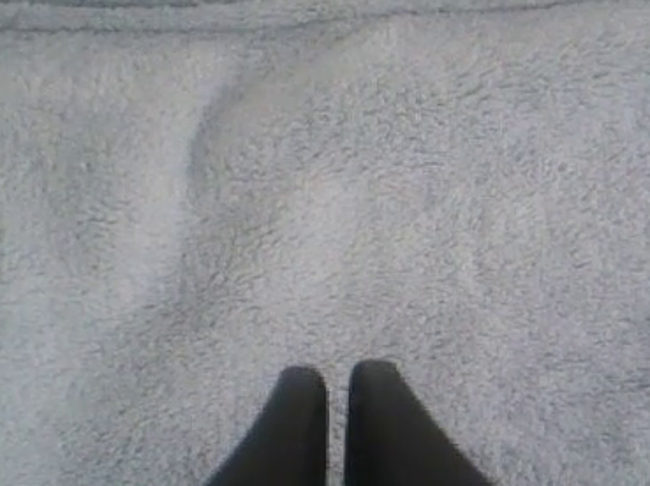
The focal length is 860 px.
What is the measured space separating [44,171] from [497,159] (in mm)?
112

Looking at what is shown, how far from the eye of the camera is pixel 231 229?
20.6 cm

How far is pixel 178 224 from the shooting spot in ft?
0.678

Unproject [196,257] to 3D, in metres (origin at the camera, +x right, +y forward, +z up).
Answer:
(-0.030, 0.204, -0.004)

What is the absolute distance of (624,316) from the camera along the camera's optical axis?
0.206 meters

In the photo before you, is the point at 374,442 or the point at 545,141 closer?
the point at 374,442

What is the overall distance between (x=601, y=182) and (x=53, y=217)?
0.136 metres

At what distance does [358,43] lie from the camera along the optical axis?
22.7 centimetres

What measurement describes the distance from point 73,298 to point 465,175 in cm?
9.8

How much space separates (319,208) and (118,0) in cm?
7.9

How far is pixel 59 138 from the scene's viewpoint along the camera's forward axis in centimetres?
21.4

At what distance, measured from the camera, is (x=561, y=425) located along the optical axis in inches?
7.62

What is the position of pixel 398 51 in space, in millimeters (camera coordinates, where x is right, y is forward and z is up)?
(19, 226, 50)

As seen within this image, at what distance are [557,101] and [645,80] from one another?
1.01 inches

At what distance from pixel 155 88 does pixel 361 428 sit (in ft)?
0.469

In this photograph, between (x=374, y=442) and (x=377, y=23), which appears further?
(x=377, y=23)

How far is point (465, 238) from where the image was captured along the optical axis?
207 mm

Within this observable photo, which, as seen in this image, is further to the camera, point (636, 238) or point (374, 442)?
point (636, 238)

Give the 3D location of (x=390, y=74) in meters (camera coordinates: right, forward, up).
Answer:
(0.017, 0.223, 0.043)

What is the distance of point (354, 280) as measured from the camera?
20.1 centimetres

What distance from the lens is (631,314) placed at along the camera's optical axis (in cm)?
20.6
